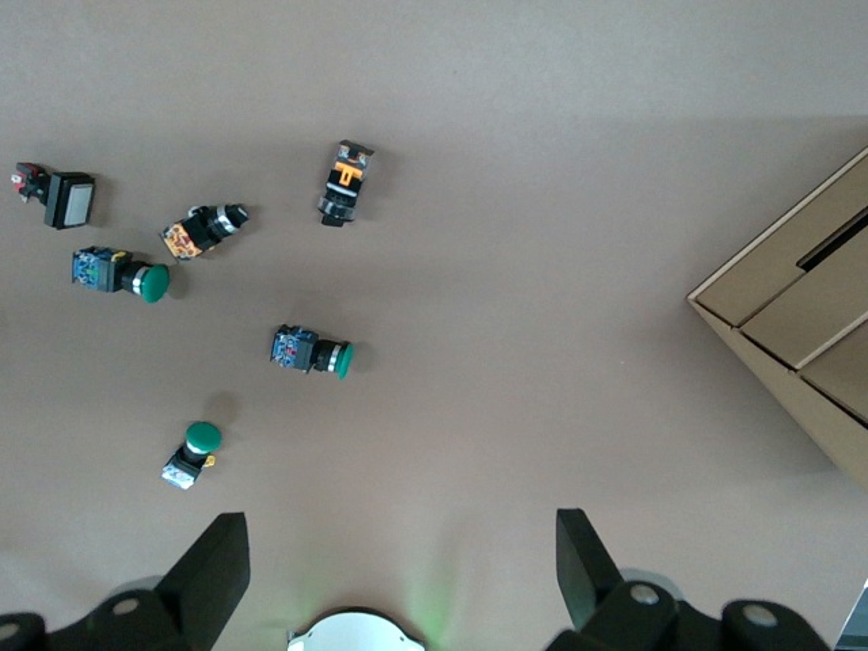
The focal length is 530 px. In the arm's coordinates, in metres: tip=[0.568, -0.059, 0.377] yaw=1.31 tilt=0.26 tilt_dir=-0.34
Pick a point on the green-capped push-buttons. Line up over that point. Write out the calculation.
Green-capped push-buttons: pixel (311, 351)
Going straight down, the gripper lands at: (430, 246)
Error right in the image ≈ -0.120 m
Error up in the image ≈ -0.101 m
Image right, in the arm's axes = (cos(yaw), sin(yaw)) = (cos(1.31), sin(1.31)) = (0.258, 0.966)
Image up, in the arm's axes = (-sin(yaw), cos(yaw)) = (-0.966, 0.258)
Move = error right × image right + error up × image up = -0.120 × (0.258, 0.966) + (-0.101) × (-0.966, 0.258) = (0.067, -0.142) m
Target = tip + move = (0.568, -0.059) + (0.067, -0.142) = (0.635, -0.201) m
Distance to move = √(0.067² + (-0.142)²) = 0.157 m
Lined up before moving (within 0.02 m)? 0.157 ≥ 0.02, so no
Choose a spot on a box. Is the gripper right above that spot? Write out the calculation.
Box: pixel (800, 326)
Going straight down, the gripper lands at: (430, 246)
Error right in the image ≈ 0.287 m
Error up in the image ≈ -0.031 m
Image right, in the arm's axes = (cos(yaw), sin(yaw)) = (cos(1.31), sin(1.31)) = (0.258, 0.966)
Image up, in the arm's axes = (-sin(yaw), cos(yaw)) = (-0.966, 0.258)
Move = error right × image right + error up × image up = 0.287 × (0.258, 0.966) + (-0.031) × (-0.966, 0.258) = (0.104, 0.269) m
Target = tip + move = (0.568, -0.059) + (0.104, 0.269) = (0.672, 0.210) m
Distance to move = √(0.104² + 0.269²) = 0.288 m
Lined up (within 0.02 m)? 0.288 ≥ 0.02, so no
